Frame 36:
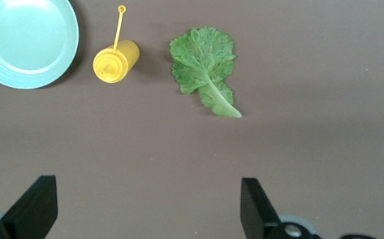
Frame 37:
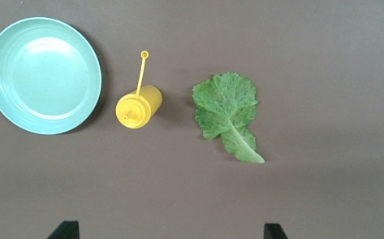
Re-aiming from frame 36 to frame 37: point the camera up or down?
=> up
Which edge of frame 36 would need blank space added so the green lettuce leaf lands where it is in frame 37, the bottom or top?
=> top
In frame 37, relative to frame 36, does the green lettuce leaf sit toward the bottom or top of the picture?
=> bottom
